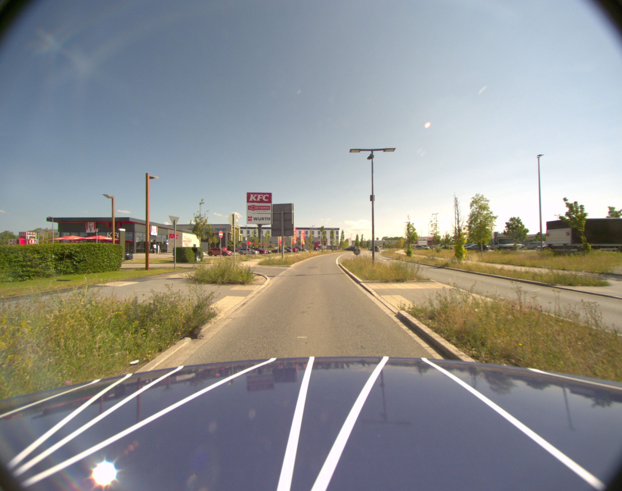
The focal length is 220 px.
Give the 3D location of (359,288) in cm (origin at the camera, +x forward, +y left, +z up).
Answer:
(853, -186, -158)

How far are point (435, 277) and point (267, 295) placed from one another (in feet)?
28.8

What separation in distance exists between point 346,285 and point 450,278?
610 centimetres

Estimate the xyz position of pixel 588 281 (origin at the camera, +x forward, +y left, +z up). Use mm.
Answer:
(9015, -11416, -1395)

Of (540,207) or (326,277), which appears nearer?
(326,277)

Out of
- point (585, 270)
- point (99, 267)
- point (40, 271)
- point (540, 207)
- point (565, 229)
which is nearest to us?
point (40, 271)

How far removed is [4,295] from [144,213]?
757 centimetres

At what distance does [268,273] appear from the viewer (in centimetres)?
1388

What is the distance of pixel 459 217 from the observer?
16.2 m

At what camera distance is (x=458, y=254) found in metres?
16.1

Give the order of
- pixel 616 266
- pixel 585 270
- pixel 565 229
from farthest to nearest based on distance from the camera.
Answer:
pixel 565 229
pixel 616 266
pixel 585 270

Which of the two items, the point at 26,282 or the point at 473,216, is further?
the point at 473,216

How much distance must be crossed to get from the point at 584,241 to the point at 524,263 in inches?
336

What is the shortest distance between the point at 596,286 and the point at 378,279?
8.15 metres

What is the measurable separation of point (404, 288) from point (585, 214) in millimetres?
22150

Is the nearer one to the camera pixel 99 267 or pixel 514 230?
pixel 99 267

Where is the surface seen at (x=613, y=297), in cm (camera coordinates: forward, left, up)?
(715, -987, -163)

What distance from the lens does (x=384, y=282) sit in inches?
347

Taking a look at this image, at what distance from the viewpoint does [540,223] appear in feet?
76.5

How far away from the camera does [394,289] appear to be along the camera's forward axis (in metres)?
8.10

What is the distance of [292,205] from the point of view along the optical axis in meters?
23.3

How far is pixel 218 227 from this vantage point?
255 ft

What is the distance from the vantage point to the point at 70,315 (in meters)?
3.92
